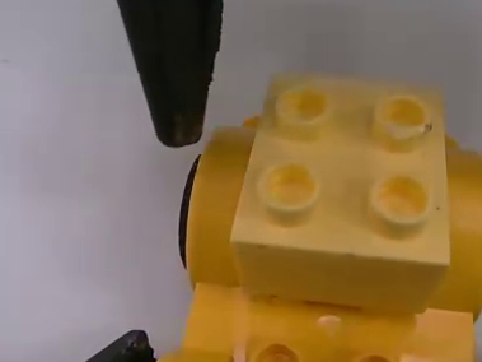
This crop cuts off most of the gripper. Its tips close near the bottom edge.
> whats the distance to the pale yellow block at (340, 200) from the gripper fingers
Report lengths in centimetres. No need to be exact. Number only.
4
